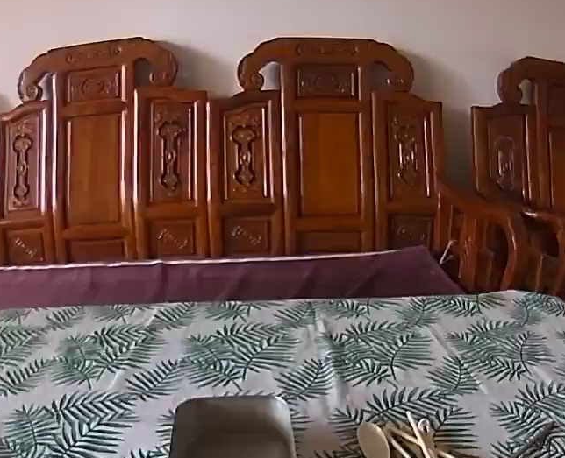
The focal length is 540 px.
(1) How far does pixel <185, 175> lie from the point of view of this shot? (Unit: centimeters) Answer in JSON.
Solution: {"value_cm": 157.0}
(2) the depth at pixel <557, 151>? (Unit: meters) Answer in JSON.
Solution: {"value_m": 1.581}
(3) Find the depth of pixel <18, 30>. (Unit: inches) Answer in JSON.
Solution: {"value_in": 60.4}
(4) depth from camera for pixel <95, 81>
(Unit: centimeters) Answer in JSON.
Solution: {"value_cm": 154.7}
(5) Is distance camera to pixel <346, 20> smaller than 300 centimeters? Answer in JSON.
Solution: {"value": true}
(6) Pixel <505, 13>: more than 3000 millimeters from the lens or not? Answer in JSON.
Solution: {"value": false}
